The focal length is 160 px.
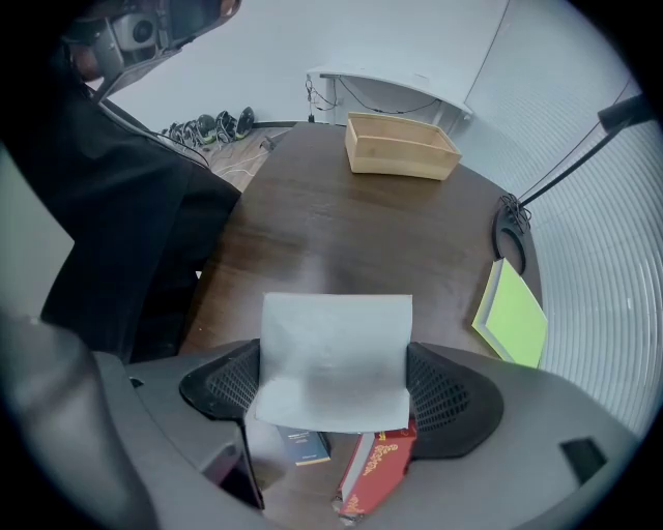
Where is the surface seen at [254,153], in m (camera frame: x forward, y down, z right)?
(1.355, -1.207, -0.824)

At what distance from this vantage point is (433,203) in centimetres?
27.5

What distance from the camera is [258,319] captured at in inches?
8.07

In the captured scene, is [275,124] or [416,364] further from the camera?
[275,124]

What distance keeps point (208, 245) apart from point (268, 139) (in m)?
1.46

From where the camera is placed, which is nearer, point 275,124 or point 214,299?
point 214,299

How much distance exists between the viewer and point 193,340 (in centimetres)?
18.9

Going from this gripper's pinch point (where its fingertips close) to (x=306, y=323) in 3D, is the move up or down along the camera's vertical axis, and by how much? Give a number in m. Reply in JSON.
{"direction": "up", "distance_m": 0.024}

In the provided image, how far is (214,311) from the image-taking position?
20.5cm

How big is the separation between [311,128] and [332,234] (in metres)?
0.35

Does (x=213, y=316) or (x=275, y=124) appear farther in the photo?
(x=275, y=124)

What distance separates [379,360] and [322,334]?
1.31 inches

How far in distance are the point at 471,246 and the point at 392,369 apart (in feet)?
1.03

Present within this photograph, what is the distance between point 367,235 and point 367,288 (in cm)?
8.6

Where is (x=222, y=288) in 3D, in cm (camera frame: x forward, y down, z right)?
(21.6, 3.3, -17.2)

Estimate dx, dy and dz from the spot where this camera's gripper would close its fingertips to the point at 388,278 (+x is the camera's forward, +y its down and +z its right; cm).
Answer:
(12.0, -3.5, 9.2)

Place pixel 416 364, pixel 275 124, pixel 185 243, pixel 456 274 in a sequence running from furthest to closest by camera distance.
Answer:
pixel 275 124, pixel 456 274, pixel 185 243, pixel 416 364

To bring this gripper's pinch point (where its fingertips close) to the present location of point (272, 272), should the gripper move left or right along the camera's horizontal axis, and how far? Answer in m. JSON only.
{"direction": "left", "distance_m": 0.081}

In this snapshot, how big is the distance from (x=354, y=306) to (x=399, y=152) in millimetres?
302

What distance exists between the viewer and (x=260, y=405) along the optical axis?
0.07 meters

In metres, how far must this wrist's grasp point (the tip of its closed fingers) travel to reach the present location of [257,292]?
0.15

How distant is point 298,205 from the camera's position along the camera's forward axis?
26.2 cm

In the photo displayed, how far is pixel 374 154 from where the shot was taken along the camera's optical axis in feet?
0.80

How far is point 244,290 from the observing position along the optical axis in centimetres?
21.6

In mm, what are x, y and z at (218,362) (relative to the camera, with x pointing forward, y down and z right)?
(49, 39, -46)

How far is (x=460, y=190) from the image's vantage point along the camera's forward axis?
293 mm

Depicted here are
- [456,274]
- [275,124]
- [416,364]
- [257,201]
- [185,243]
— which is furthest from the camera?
[275,124]
